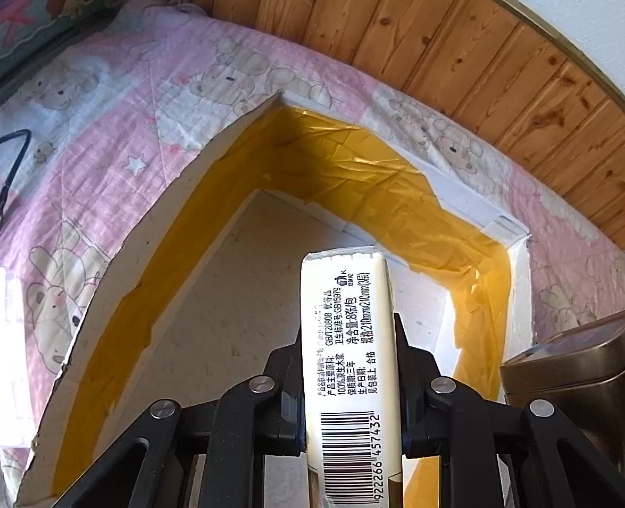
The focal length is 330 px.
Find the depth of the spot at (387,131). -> 39.6 centimeters
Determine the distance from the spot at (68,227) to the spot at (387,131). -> 38.3 centimeters
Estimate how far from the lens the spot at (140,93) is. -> 32.9 centimeters
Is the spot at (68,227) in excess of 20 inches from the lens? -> Nope
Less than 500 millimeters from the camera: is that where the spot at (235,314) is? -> Yep
